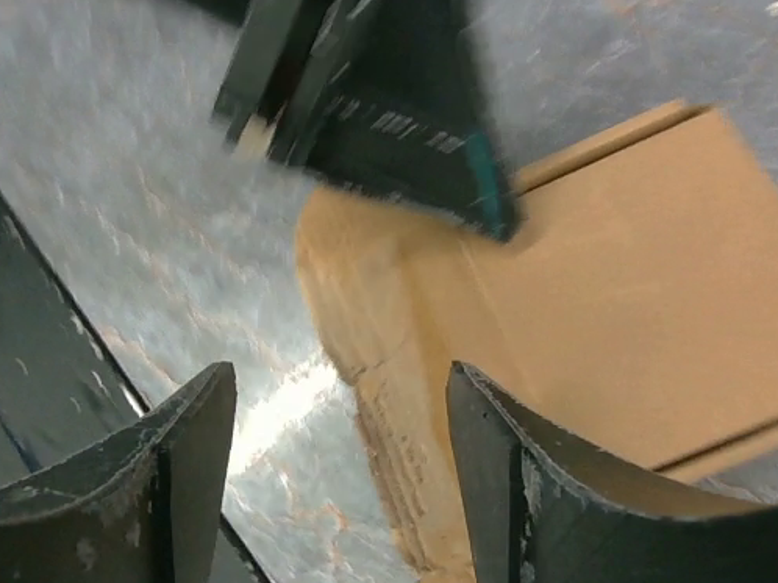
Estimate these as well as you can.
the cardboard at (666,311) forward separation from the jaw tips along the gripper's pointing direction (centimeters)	3.6
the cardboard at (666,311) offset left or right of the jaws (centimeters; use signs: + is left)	-10.2
